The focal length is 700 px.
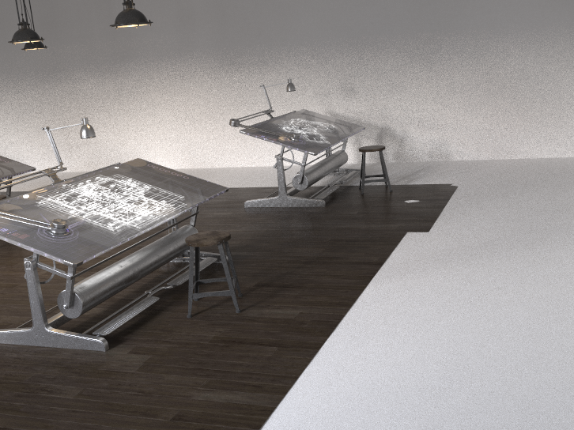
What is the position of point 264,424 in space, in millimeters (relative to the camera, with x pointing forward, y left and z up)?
(3421, 107, -1007)

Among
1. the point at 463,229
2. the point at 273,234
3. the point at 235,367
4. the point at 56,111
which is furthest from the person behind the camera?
the point at 56,111

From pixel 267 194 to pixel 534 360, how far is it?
5.31m

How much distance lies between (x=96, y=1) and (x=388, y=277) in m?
7.99

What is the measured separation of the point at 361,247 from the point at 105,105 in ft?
22.7

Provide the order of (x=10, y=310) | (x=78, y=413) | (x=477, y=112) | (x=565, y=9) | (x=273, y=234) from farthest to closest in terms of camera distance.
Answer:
(x=477, y=112) → (x=565, y=9) → (x=273, y=234) → (x=10, y=310) → (x=78, y=413)

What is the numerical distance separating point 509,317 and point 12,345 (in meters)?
3.23

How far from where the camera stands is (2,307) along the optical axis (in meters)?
5.51

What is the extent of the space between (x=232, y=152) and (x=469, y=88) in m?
3.76

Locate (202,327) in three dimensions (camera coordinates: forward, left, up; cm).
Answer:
(469, 55, -74)

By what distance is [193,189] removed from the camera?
5.82m

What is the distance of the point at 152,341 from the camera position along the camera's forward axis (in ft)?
15.0

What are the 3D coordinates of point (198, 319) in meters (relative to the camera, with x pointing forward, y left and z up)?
(4.84, 0.60, -0.71)

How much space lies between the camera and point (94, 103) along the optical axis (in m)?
11.6

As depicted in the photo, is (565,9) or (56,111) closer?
(565,9)

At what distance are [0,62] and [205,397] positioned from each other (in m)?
10.2

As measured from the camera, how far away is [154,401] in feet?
12.4

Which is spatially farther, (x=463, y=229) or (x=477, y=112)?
(x=477, y=112)

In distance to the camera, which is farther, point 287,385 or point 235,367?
point 235,367

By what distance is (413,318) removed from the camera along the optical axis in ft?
14.7

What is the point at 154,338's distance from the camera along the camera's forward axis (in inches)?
181

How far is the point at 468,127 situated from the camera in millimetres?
9517

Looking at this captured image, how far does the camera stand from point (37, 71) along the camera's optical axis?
39.0ft
